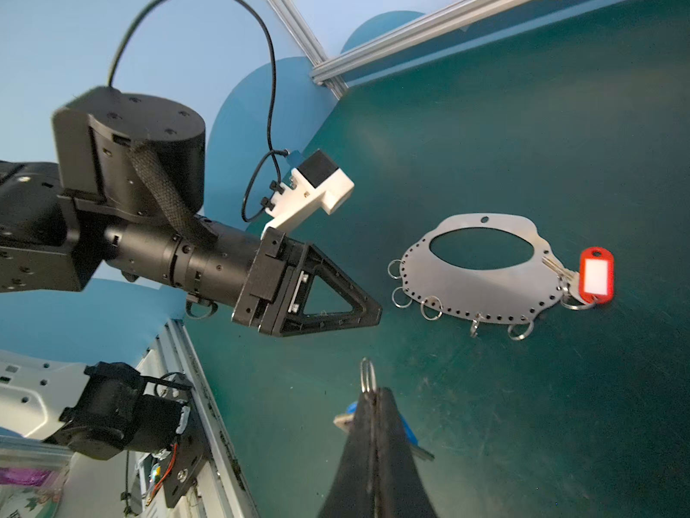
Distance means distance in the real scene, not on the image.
**How far off is the point at (98, 167) from the point at (89, 440)?**
12.4 in

**is the point at (89, 440) more distant from the lens than the point at (98, 167)
(Y/N)**
Y

**If you measured straight from the point at (505, 17) to the point at (680, 138) with a ruler, what would you get?**
13.8 in

